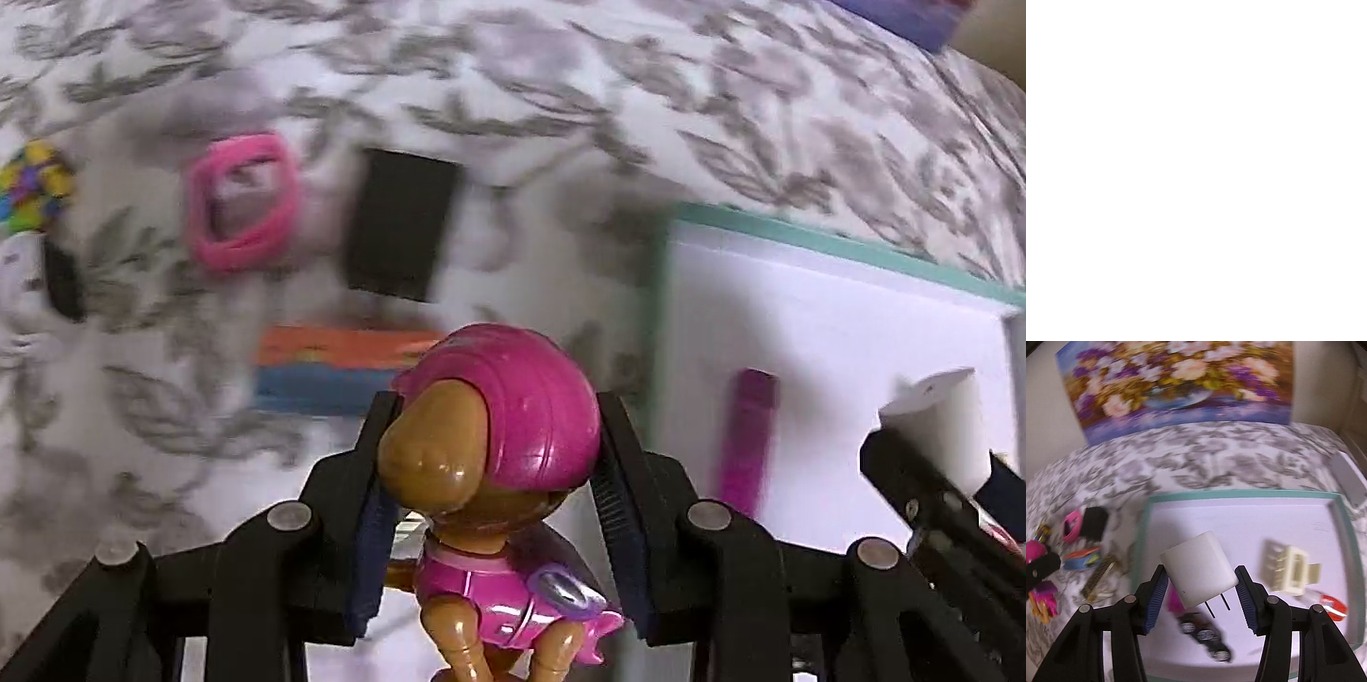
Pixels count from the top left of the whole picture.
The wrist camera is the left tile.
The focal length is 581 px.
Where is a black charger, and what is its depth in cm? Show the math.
Location: (400, 223)
Edges: (384, 296), (415, 154)
Size in the image = sqrt((415 - 384)^2 + (296 - 154)^2) = 145 px
Actual size: about 5.7 cm
Distance from the camera = focal length * actual size / size in the image = 581 * 5.7 / 145 = 22.8 cm
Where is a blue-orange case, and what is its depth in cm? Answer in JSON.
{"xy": [335, 367], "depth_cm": 18.7}
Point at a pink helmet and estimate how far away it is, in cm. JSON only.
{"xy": [494, 441], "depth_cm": 9.0}
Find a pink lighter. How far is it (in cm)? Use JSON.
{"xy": [744, 436], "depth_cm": 21.5}
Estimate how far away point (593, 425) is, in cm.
9.9
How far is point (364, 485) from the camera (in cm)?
8.6
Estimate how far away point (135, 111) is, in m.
0.239
